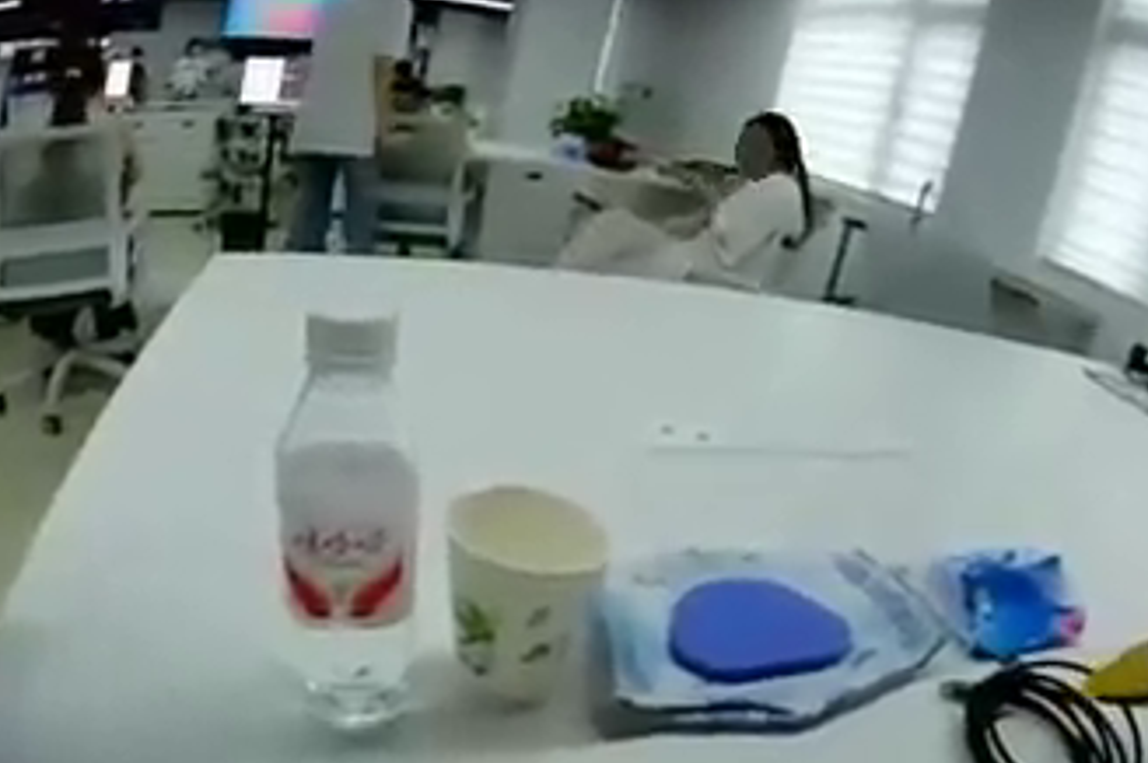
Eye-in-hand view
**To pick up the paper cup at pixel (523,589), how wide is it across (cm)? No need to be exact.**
6 centimetres

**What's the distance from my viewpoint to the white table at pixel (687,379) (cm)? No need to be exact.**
78 centimetres

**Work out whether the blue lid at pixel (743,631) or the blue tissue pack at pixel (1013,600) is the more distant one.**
the blue tissue pack

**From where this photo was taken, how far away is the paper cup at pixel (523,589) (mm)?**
287 millimetres

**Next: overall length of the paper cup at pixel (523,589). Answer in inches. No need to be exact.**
4 inches

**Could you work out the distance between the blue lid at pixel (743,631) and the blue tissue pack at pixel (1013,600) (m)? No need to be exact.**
0.23 metres

